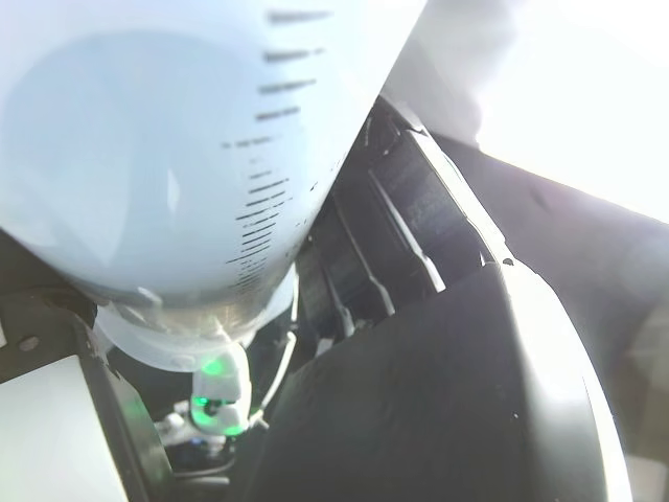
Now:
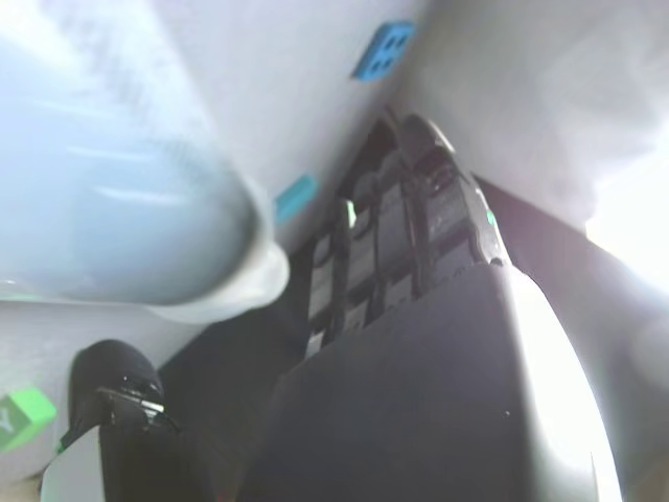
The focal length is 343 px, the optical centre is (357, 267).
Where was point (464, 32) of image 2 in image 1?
out of view
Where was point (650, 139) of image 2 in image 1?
[506, 30]
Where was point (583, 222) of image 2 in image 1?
[474, 136]
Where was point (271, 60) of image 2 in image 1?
out of view
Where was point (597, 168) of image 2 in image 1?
[468, 74]
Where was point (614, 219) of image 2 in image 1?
[500, 125]
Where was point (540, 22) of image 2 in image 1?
out of view
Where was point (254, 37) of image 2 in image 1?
out of view
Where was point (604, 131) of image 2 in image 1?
[461, 31]
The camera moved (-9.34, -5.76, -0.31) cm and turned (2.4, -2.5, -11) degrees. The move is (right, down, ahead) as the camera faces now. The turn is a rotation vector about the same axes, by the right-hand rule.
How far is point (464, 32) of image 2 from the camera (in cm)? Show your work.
Match in image 1: out of view, so can't triangulate
Depth by eye: about 36.3 cm
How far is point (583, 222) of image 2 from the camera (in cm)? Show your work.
Match in image 1: (474, 136)
Lens distortion: small
Corrected for the turn = (474, 136) rotated by (-2.4, 2.5, 11) degrees = (511, 176)
Shift in x = 511 - 583 = -72 px
Pixels from centre = 511 - 357 = 154 px
Depth = (focal length * move right - pixels from centre * move ahead) / shift = (343 * (-9.34) - 154 * (-0.31)) / (-72) = (-3203.62 - (-47.74)) / (-72) = -3155.88 / (-72) = 43.8 cm
